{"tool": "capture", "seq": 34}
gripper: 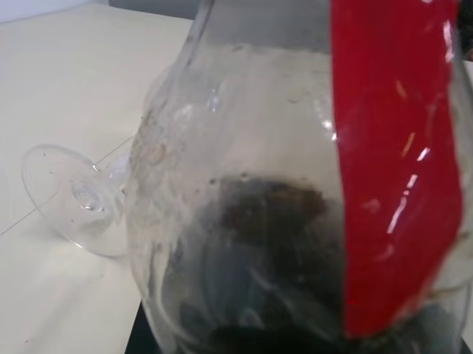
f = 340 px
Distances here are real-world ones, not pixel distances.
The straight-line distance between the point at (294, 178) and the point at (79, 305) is 5 in.
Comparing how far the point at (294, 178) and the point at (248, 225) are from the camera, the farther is the point at (294, 178).
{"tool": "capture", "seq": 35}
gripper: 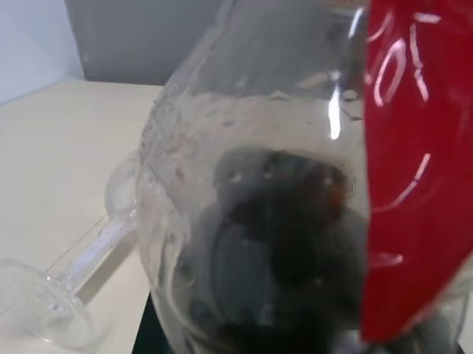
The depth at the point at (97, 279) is 10 in.
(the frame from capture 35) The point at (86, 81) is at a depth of 30 in.
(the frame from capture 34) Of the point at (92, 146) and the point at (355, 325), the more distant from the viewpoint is the point at (92, 146).
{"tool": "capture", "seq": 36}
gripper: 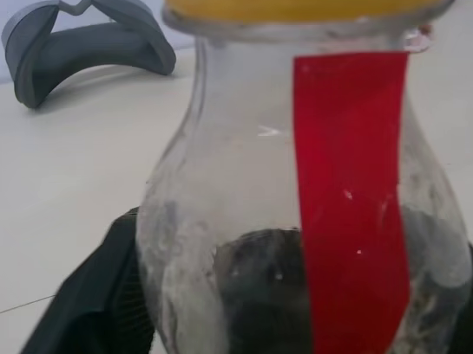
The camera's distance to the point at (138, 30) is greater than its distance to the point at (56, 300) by 12 in.
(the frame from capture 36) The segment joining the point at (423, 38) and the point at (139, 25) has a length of 13 in.
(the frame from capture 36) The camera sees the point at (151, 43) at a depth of 15 in.
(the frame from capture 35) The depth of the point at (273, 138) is 6 in.
